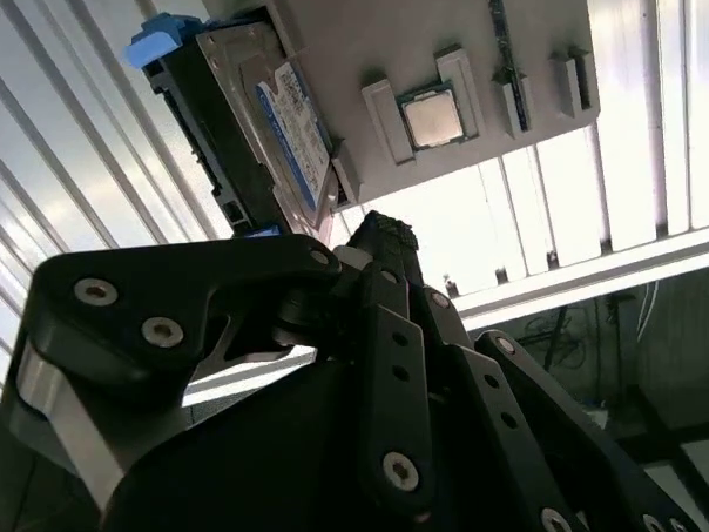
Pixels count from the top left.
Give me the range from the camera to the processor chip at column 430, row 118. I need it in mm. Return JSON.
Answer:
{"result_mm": 292}
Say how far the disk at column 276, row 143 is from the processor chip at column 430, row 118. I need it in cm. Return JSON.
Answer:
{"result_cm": 13.7}
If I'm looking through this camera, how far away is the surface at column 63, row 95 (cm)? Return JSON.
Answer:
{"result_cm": 31.1}
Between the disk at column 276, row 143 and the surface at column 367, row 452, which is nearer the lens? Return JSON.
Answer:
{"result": "surface at column 367, row 452"}
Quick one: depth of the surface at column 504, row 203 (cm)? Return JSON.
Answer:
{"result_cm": 33.7}
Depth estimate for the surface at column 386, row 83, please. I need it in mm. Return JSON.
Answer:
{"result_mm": 282}
